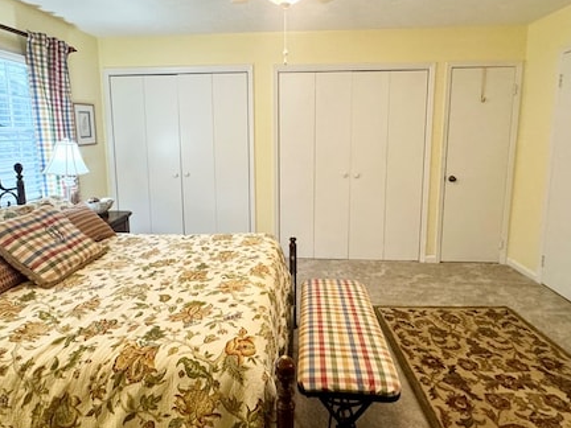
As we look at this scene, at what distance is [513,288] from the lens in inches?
128

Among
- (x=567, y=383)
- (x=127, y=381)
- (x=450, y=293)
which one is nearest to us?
(x=127, y=381)

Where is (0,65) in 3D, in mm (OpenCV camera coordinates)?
(-2085, -1093, 2368)

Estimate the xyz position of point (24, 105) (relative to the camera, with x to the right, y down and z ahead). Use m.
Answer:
(-2.06, -0.87, 2.60)

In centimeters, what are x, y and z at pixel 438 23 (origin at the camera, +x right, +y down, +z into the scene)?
(144, -182, 315)

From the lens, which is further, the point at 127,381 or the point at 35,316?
the point at 35,316

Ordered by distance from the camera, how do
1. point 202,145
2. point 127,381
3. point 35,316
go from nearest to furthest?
point 127,381 → point 35,316 → point 202,145

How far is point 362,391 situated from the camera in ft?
4.54

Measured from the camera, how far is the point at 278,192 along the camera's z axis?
150 inches

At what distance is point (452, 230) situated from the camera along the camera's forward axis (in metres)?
3.76

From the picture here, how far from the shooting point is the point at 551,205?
10.2 feet

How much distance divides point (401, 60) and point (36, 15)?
130 inches

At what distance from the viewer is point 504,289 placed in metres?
3.22

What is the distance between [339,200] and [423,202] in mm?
877

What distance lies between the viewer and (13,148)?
2.52 metres

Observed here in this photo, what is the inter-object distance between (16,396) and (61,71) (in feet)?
8.53

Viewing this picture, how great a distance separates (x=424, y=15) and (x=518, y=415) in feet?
9.65

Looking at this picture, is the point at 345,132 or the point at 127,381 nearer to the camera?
the point at 127,381

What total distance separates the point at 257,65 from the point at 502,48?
2430 millimetres

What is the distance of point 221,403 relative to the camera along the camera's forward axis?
116 cm

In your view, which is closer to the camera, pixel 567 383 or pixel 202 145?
pixel 567 383

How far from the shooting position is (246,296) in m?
1.60

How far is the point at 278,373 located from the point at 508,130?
11.5ft
